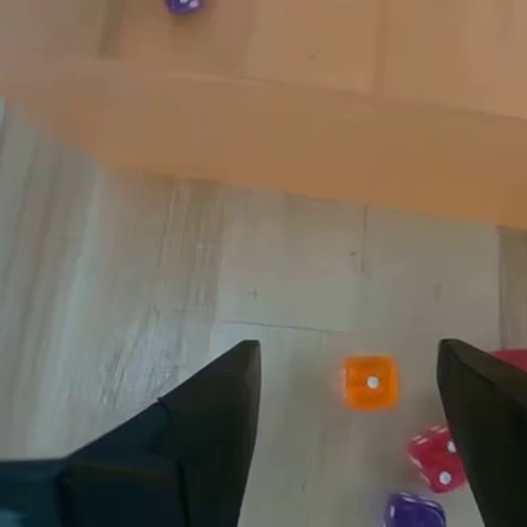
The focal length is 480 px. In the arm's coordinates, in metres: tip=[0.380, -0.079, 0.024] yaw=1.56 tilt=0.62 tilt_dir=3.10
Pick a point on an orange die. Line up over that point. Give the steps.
Orange die: pixel (369, 382)
Where the gripper would land: (347, 359)
Offset right in the picture ≈ 0.006 m
Offset up in the picture ≈ -0.007 m
Picture right, in the arm's axes = (cos(yaw), sin(yaw)) = (cos(1.56), sin(1.56)) = (0.011, 1.000)
Picture up, in the arm's axes = (-sin(yaw), cos(yaw)) = (-1.000, 0.011)
Move = offset right × picture right + offset up × picture up = 0.006 × (0.011, 1.000) + (-0.007) × (-1.000, 0.011) = (0.007, 0.006) m
Goal = tip + move = (0.380, -0.079) + (0.007, 0.006) = (0.387, -0.073) m
Length of the move = √(0.007² + 0.006²) = 0.009 m
Lined up to begin with (within 0.02 m)? 0.009 < 0.02, so yes
